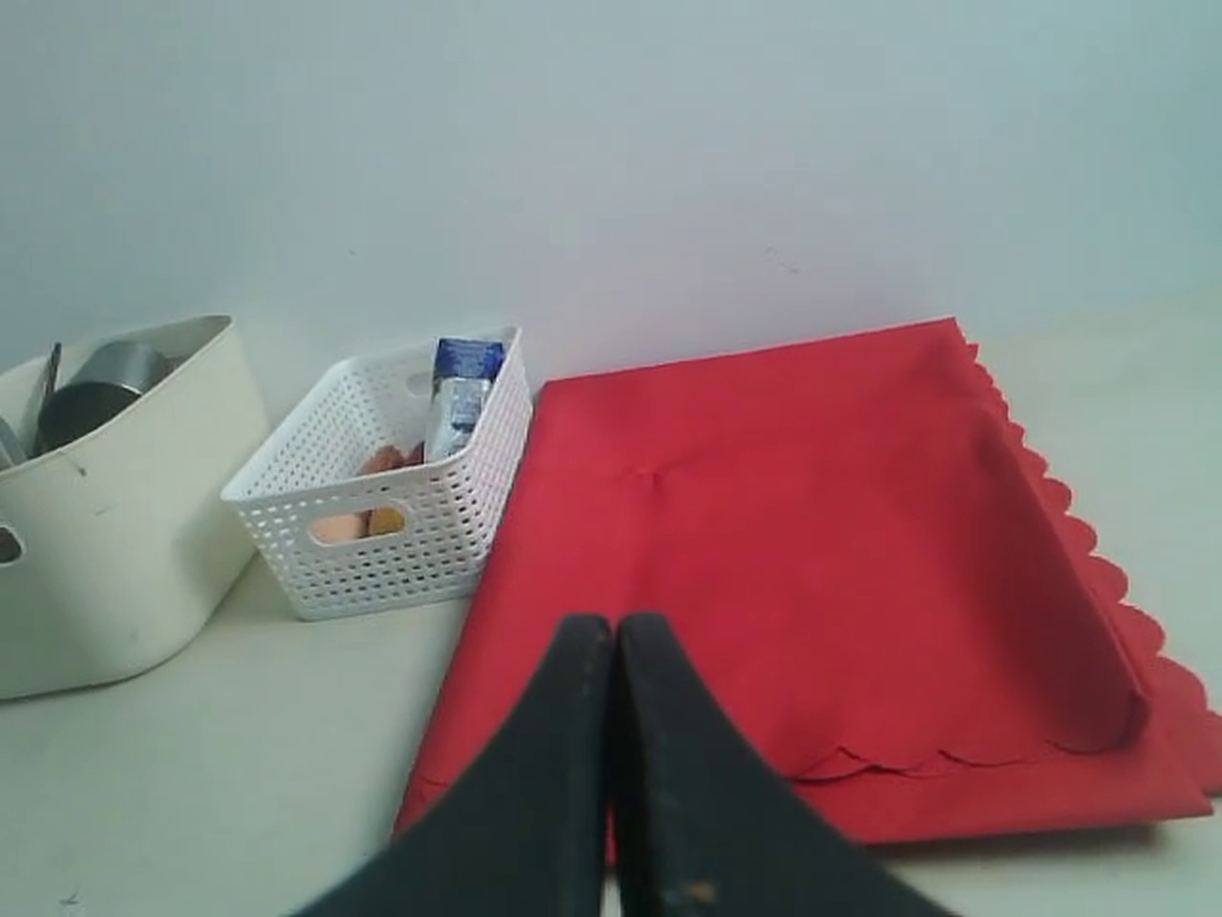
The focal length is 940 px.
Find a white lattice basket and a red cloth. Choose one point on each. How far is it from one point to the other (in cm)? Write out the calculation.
White lattice basket: pixel (367, 405), depth ≈ 70.8 cm
Red cloth: pixel (871, 572), depth ≈ 45.7 cm
Offset across the image ≈ 32.0 cm
Depth offset = 70.8 - 45.7 = 25.1 cm
Total distance = √(offset across the image² + depth offset²) = √(32.0² + 25.1²) = 40.7 cm
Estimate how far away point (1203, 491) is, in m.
0.47
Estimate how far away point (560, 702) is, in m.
0.09
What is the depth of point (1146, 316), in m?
0.66
